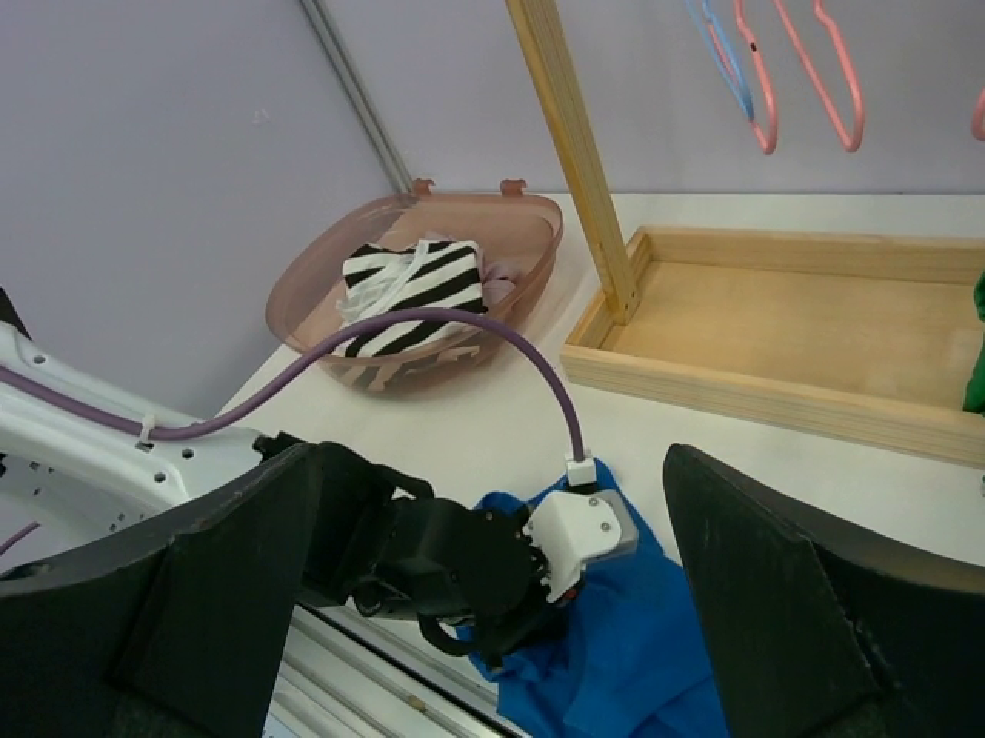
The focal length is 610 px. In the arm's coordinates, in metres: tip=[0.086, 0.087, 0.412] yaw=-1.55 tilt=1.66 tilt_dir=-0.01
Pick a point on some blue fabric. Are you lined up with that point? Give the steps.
Blue fabric: pixel (627, 675)
Where the gripper would land if lowered straight down: below the picture
Gap right in the picture ≈ -0.028 m
Gap up in the picture ≈ 0.063 m
Picture right, in the arm's axes = (cos(yaw), sin(yaw)) = (cos(-1.55), sin(-1.55)) = (0.021, -1.000)
Picture up, in the arm's axes = (-sin(yaw), cos(yaw)) = (1.000, 0.021)
Move = gap right · picture right + gap up · picture up = -0.028 · (0.021, -1.000) + 0.063 · (1.000, 0.021) = (0.062, 0.029) m
New position = tip + move = (0.086, 0.087) + (0.062, 0.029) = (0.148, 0.116) m
Length of the move = √(0.062² + 0.029²) = 0.068 m
Lined up (within 0.02 m)? 0.068 ≥ 0.02, so no
